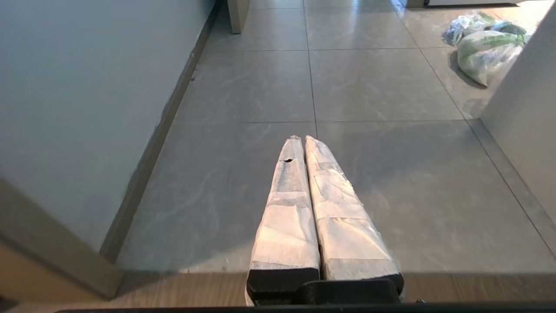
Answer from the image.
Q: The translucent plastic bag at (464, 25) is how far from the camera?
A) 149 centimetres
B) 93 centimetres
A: A
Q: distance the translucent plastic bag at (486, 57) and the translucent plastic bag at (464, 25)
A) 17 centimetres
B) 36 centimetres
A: B
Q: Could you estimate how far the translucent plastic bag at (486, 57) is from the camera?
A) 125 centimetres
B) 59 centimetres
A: A
